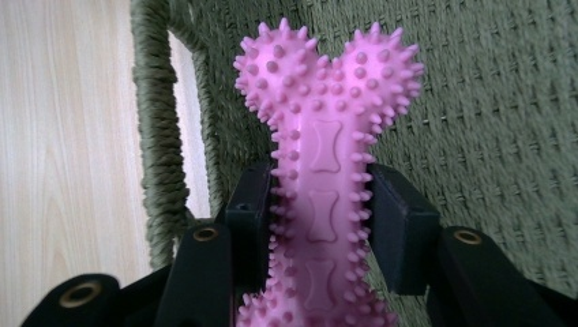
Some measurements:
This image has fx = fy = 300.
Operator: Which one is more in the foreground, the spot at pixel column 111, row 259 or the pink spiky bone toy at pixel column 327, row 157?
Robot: The pink spiky bone toy at pixel column 327, row 157, I think.
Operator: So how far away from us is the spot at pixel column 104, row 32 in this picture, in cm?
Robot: Looks like 24.8 centimeters.
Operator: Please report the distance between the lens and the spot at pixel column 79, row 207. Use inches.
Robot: The spot at pixel column 79, row 207 sits about 9.2 inches away.
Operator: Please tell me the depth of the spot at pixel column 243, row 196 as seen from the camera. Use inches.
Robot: Somewhere near 3.0 inches.
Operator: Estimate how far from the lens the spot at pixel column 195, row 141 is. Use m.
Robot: Looks like 0.221 meters.
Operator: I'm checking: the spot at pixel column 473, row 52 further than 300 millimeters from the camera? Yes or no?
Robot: No.
